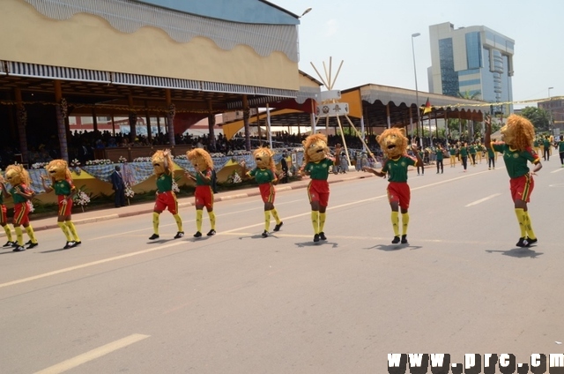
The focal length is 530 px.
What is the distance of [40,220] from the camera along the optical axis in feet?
59.2

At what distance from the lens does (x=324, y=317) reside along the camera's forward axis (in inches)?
206

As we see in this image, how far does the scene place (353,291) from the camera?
6113mm

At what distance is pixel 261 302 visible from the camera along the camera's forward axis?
589cm

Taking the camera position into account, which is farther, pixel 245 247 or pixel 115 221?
pixel 115 221

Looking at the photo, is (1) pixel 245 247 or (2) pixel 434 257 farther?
(1) pixel 245 247

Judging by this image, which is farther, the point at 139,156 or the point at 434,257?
the point at 139,156

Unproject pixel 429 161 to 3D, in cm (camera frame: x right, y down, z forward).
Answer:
(1273, -217, 4594)

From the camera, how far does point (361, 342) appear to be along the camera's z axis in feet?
14.9

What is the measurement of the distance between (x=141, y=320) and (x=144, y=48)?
20.3 metres

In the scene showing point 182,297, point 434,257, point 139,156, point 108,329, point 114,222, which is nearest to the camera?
point 108,329

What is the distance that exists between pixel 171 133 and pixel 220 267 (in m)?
19.9

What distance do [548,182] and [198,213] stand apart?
525 inches

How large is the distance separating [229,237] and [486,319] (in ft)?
21.2

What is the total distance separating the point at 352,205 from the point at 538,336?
1097 cm

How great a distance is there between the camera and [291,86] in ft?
107

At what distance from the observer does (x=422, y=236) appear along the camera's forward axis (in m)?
9.42

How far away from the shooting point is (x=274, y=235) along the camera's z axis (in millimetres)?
10500

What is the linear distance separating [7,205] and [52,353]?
15.1 metres

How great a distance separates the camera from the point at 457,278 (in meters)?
6.46

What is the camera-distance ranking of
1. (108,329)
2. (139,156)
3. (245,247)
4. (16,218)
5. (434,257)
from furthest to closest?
(139,156) → (16,218) → (245,247) → (434,257) → (108,329)

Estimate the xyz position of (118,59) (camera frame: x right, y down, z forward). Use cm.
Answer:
(-692, -539, 2255)

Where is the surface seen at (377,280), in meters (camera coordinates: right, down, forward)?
(1.18, 1.15, 6.58)
